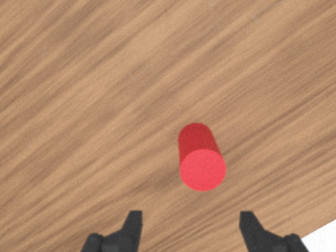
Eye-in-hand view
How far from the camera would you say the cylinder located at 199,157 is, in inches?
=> 8.7 in
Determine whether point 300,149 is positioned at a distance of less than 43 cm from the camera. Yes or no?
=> yes
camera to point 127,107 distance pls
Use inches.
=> 11.3 in
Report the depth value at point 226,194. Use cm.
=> 31.1 cm
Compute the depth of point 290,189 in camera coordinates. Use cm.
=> 30.9 cm
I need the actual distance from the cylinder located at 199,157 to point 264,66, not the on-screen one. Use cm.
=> 11.5 cm
